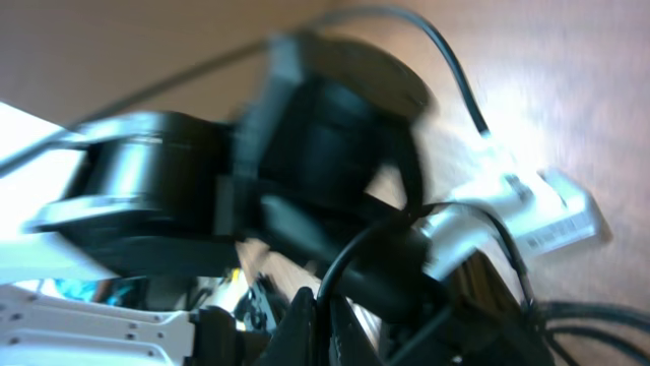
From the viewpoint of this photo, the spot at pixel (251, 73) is 0.786 meters away.
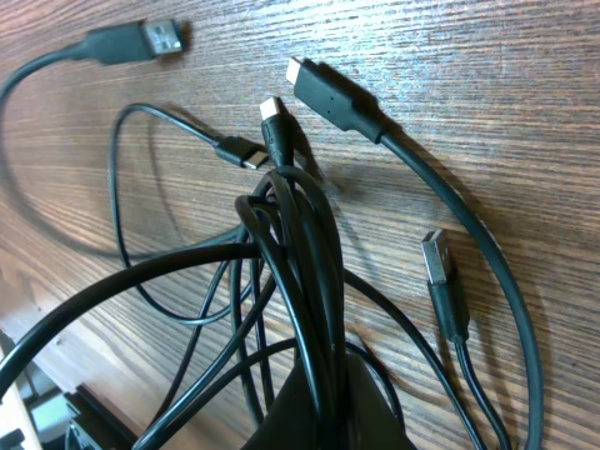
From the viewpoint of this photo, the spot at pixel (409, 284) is 0.131 meters away.
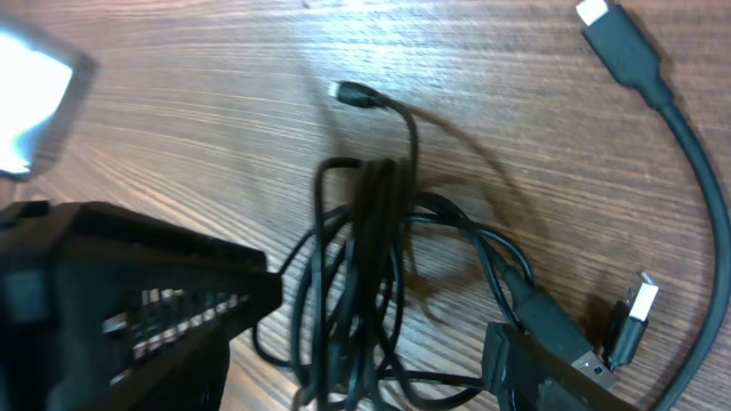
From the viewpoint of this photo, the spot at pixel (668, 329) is 0.121 meters away.
